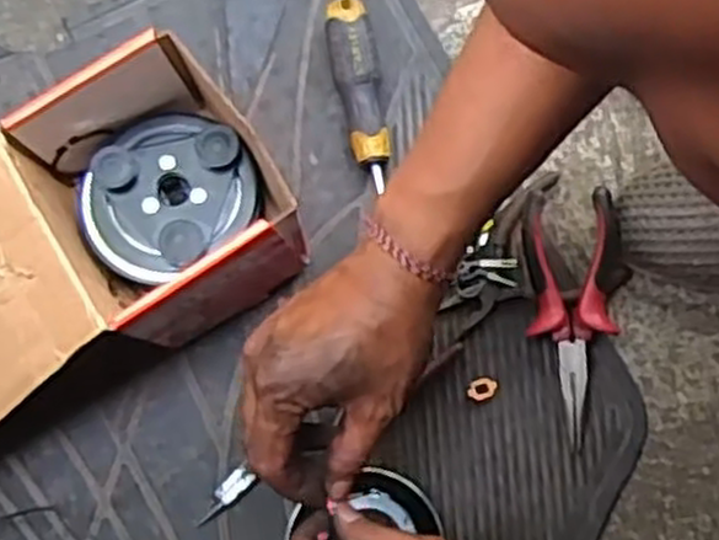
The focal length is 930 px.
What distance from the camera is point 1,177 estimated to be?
0.529 m

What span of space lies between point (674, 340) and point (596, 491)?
0.353ft

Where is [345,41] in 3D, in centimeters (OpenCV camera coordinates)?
(-0.9, -15.0, 61.2)

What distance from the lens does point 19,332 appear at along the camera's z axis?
20.50 inches

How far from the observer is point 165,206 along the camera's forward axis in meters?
0.577

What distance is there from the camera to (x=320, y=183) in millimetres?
622

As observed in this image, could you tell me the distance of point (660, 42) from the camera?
7.09 inches

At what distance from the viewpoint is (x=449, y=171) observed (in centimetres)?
41.2

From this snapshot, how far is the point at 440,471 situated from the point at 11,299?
27.5 centimetres

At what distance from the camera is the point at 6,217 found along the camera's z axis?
20.68 inches

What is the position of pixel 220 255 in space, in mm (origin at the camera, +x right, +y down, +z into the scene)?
(-74, -8, 500)

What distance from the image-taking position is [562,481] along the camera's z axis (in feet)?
1.890

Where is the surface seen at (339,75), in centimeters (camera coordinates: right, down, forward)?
(-1.3, -12.8, 61.6)

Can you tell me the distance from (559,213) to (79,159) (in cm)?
31.7

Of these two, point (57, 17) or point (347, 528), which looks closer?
point (347, 528)

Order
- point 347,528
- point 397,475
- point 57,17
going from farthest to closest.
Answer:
point 57,17
point 397,475
point 347,528

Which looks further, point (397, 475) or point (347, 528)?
point (397, 475)

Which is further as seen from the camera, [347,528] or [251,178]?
[251,178]

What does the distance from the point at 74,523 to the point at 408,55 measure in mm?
382

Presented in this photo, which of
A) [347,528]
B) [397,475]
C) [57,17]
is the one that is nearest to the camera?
[347,528]

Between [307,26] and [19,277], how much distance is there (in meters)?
0.266

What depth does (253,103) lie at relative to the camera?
2.089ft

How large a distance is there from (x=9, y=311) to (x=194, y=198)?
128 mm
